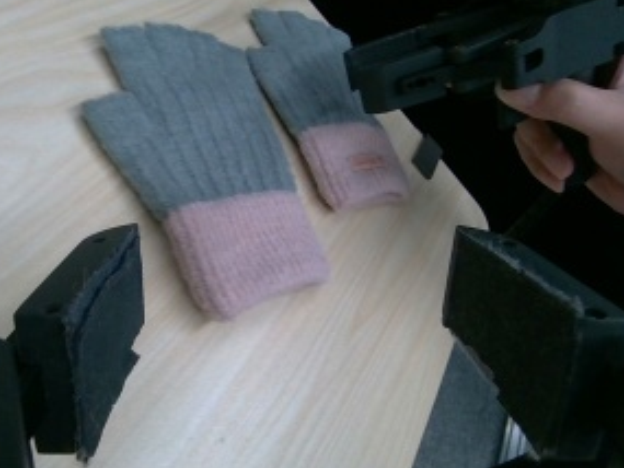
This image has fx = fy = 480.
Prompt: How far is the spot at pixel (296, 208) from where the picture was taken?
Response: Around 24.9 centimeters.

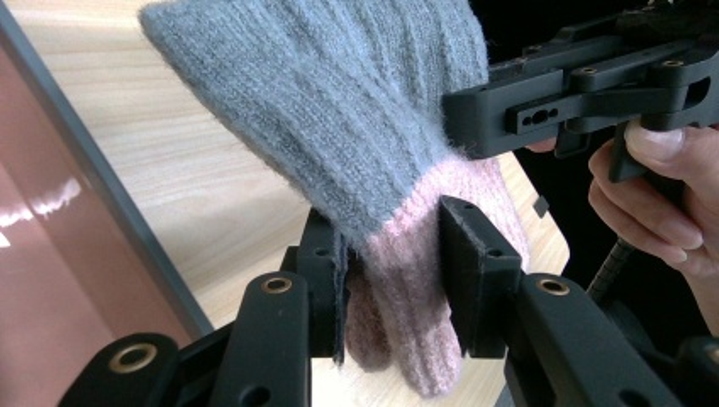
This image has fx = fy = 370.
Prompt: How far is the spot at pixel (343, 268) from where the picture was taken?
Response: Around 8.3 centimeters.

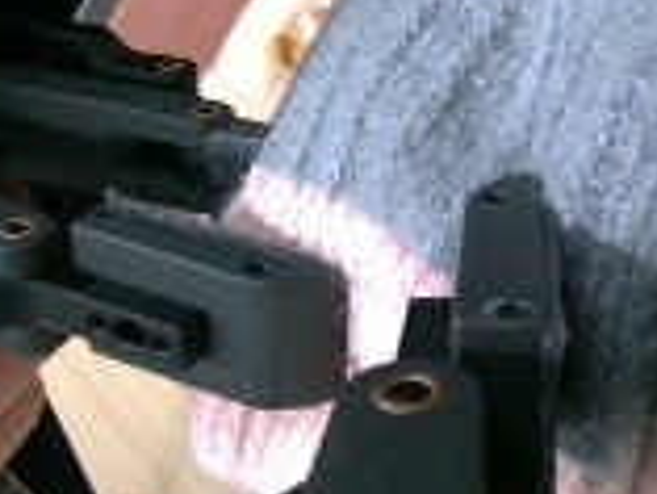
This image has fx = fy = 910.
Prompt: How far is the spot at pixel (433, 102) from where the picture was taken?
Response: Around 12.2 centimeters.

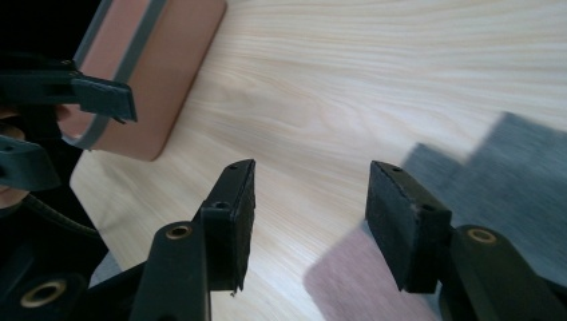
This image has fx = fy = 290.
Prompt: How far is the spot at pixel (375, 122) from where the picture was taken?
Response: Around 21.2 centimeters.

